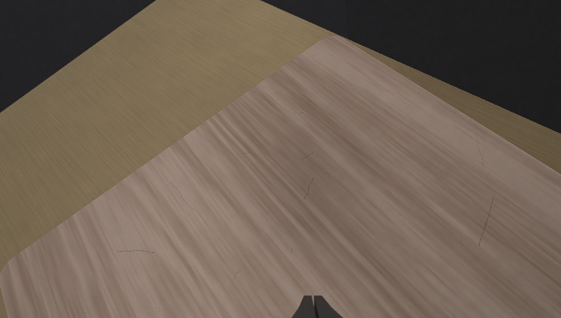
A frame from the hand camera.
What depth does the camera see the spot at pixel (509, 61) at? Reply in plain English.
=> 23.0 inches from the camera.
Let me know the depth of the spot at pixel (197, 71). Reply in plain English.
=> I'd estimate 14.7 inches.
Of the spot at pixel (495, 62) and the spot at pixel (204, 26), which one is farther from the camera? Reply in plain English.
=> It would be the spot at pixel (495, 62).
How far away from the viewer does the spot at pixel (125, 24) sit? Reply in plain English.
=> I'd estimate 17.6 inches.
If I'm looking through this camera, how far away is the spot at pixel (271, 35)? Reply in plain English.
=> About 15.0 inches.
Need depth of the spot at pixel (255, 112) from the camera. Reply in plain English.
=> That's 12.8 inches.
